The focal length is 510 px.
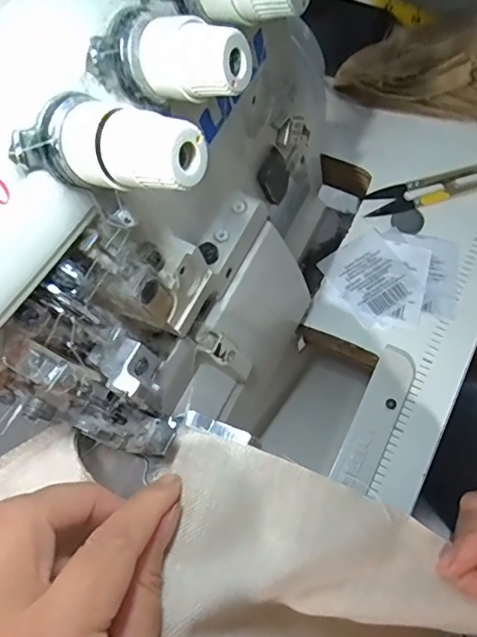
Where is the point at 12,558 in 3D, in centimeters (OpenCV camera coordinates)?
(-6.7, 7.4, 16.3)

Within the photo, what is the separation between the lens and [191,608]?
0.624 feet

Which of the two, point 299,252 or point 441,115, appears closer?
point 299,252

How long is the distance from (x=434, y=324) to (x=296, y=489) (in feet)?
0.535

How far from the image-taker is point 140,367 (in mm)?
208

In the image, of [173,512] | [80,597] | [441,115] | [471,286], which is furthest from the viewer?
[441,115]

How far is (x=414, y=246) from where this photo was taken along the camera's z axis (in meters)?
0.343

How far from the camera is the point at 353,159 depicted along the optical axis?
382mm

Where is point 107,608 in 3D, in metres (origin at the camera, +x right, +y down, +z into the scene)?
(-0.038, 0.088, 0.158)

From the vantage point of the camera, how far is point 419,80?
1.245 feet

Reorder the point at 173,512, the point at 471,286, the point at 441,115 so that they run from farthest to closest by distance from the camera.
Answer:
the point at 441,115 → the point at 471,286 → the point at 173,512

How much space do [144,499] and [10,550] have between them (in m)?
0.045

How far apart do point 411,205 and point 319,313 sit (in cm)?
10.5

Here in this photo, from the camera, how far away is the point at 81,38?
0.155 meters

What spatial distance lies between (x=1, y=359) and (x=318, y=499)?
0.444ft

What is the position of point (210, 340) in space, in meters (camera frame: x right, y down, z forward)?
(-0.012, 0.011, 0.248)

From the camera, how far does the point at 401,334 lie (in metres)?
0.321

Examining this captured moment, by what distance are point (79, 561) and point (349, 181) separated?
32.8cm

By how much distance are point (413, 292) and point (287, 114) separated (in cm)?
14.0

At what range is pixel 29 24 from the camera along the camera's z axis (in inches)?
5.83

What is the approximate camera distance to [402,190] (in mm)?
362

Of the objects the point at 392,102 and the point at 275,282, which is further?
the point at 392,102

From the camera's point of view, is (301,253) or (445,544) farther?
(301,253)
